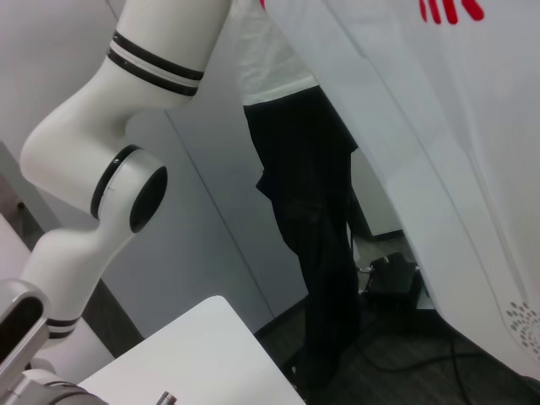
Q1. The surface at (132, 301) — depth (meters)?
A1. 1.51 m.

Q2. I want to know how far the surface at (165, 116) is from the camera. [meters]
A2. 1.42 m.

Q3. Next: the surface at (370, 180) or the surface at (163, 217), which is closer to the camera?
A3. The surface at (163, 217).

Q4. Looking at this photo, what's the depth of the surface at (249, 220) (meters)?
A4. 1.65 m.

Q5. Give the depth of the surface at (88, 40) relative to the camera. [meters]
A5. 1.28 m.

